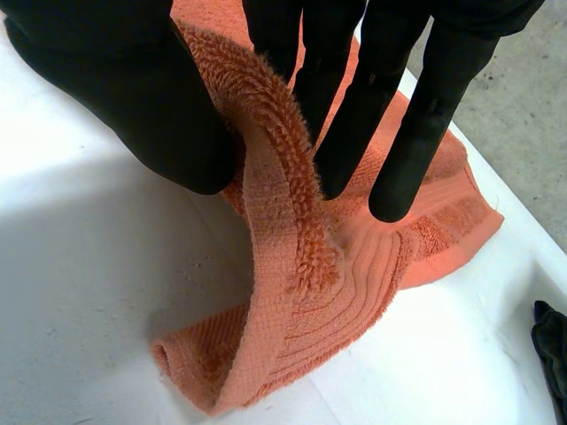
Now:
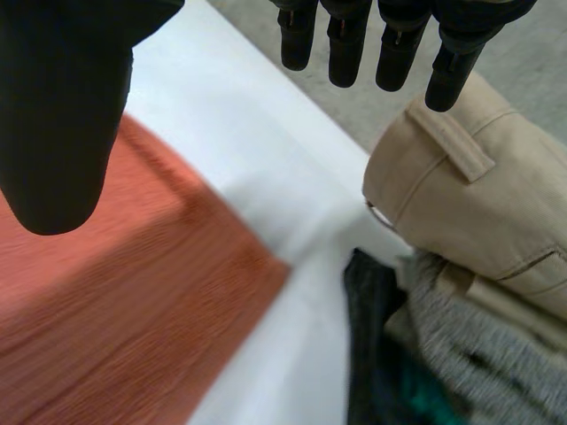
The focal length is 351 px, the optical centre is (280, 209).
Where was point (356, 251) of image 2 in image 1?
[545, 306]
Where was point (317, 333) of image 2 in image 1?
[526, 400]
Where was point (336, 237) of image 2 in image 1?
[515, 285]
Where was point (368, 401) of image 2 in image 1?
out of view
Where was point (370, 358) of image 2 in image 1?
out of view
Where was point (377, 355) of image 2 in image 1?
out of view
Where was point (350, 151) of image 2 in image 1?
[500, 188]
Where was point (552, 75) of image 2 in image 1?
out of view
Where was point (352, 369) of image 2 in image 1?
out of view
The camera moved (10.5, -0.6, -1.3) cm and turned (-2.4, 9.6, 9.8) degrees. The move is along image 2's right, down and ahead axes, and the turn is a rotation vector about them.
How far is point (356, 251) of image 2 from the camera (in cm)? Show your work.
Match in image 1: (545, 306)
Lens distortion: small
With the camera's turn undone = (545, 306) rotated by (2.4, -9.6, -9.8) degrees = (471, 245)
Parallax in x = 471 - 356 = 115 px
Pixels from centre = 471 - 280 = 191 px
Depth = (focal length · move right - pixels from centre · move ahead) / parallax = (351 · 10.5 - 191 · (-1.3)) / 115 = (3685.5 - (-248.3)) / 115 = 3933.8 / 115 = 34.2 cm
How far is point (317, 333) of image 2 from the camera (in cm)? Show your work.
Match in image 1: (526, 400)
Lens distortion: small
With the camera's turn undone = (526, 400) rotated by (2.4, -9.6, -9.8) degrees = (467, 329)
Parallax in x = 467 - 317 = 150 px
Pixels from centre = 467 - 280 = 187 px
Depth = (focal length · move right - pixels from centre · move ahead) / parallax = (351 · 10.5 - 187 · (-1.3)) / 150 = (3685.5 - (-243.1)) / 150 = 3928.6 / 150 = 26.2 cm
